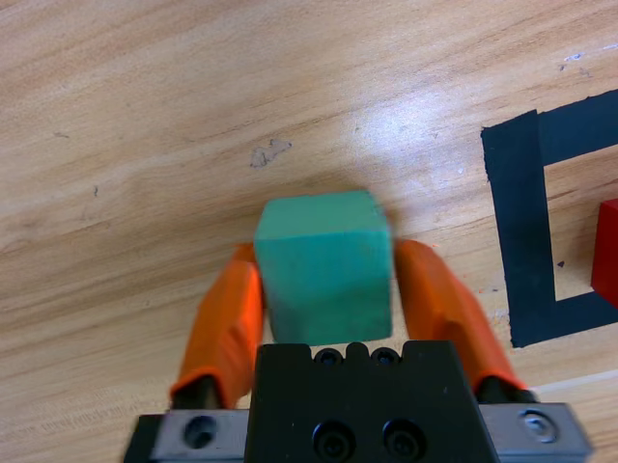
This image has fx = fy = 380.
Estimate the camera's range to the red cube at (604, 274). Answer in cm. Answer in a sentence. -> The estimated depth of the red cube at (604, 274) from the camera is 15.1 cm.
